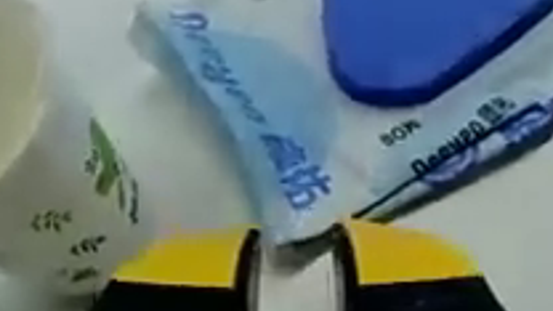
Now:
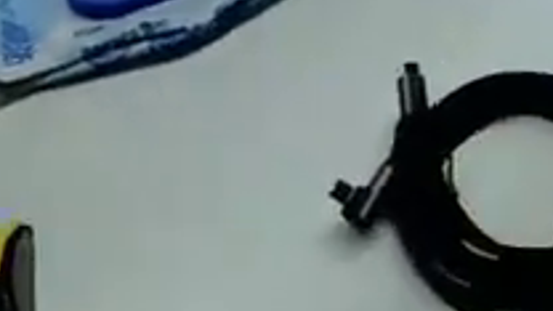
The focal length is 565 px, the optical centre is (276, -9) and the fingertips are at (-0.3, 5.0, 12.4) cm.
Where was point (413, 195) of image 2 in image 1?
out of view
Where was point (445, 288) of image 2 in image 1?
out of view
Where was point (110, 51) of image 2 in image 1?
[451, 159]
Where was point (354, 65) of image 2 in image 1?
out of view
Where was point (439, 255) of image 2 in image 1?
out of view
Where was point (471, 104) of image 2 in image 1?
out of view
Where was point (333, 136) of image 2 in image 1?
out of view
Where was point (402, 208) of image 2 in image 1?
out of view
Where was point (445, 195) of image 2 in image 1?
out of view
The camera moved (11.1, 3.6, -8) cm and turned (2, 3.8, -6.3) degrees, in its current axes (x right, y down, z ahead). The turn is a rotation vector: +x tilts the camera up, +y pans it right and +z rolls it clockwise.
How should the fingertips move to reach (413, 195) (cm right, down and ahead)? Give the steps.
In image 1: out of view, so can't triangulate
Depth by eye ≈ 18.1 cm
Right of the camera ≈ 4.7 cm
Down from the camera ≈ 7.0 cm
Offset = (right, down, depth) - fingertips = (4.7, 7.0, 18.1) - (-0.3, 5.0, 12.4) = (5.0, 2.0, 5.7) cm
Between the fingers? no
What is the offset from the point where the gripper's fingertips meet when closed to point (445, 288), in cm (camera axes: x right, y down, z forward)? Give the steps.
In image 1: out of view, so can't triangulate
Depth by eye ≈ 15.5 cm
Right of the camera ≈ 5.3 cm
Down from the camera ≈ 9.4 cm
Offset = (right, down, depth) - fingertips = (5.3, 9.4, 15.5) - (-0.3, 5.0, 12.4) = (5.6, 4.4, 3.1) cm
Between the fingers? no
